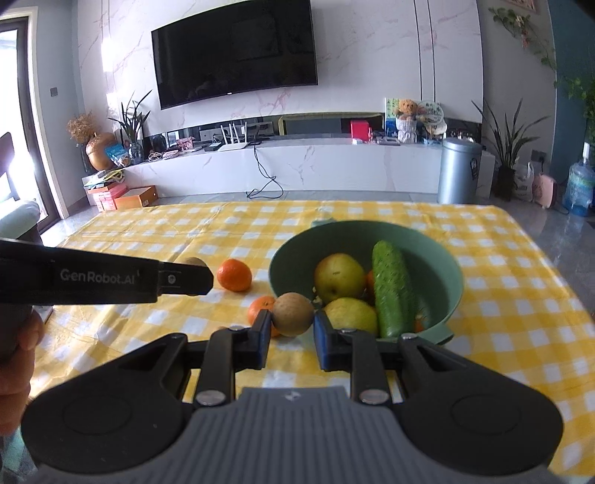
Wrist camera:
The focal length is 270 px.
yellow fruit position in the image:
<351, 314>
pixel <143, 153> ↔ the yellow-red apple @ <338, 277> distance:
235 centimeters.
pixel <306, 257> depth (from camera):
33 centimeters.
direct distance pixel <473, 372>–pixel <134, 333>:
37 centimeters.
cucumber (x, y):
<392, 286>
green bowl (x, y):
<448, 268>
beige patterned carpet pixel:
No beige patterned carpet in this image.
